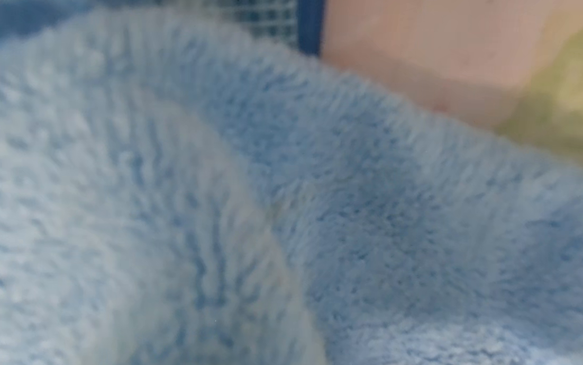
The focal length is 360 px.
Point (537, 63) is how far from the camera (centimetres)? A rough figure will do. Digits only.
9
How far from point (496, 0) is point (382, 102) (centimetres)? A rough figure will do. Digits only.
3
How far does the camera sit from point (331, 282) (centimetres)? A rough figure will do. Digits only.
9
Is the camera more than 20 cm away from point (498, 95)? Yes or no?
No
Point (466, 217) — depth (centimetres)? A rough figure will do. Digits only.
9
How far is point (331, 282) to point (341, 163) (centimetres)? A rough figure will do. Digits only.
3
